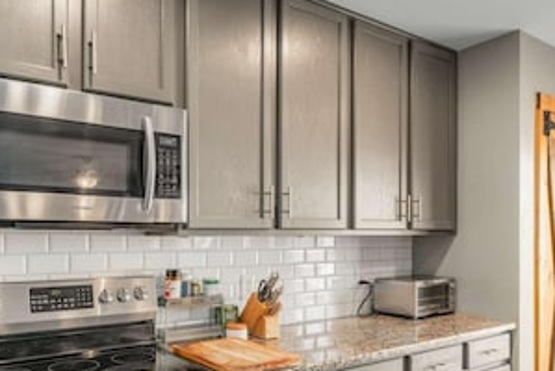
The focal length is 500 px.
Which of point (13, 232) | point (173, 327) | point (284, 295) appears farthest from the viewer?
point (284, 295)

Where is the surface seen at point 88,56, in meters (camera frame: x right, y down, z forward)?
(-0.67, -0.44, 1.73)

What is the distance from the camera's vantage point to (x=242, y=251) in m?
2.47

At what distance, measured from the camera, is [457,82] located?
3214mm

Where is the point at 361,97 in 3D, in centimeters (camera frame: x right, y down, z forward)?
(41, -43, 266)

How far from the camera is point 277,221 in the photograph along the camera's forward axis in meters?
2.22

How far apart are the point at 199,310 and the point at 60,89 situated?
116cm

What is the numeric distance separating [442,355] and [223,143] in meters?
1.43

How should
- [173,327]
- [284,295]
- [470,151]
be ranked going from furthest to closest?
[470,151]
[284,295]
[173,327]

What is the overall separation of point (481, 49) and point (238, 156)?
1.78 metres

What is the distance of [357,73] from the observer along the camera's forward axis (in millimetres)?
2662

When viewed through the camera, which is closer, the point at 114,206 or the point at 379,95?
the point at 114,206

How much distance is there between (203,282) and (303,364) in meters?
0.67

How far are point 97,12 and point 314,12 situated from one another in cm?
110

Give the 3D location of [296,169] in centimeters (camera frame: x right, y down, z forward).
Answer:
(7, -6, 232)

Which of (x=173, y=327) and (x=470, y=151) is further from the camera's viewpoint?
(x=470, y=151)

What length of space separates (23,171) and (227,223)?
815 millimetres

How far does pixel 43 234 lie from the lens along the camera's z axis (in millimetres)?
1847

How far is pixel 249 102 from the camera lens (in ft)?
7.18

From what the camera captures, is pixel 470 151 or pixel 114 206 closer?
pixel 114 206

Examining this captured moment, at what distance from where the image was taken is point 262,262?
8.35ft

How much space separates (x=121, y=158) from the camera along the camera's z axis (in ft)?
5.62

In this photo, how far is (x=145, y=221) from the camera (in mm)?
1734
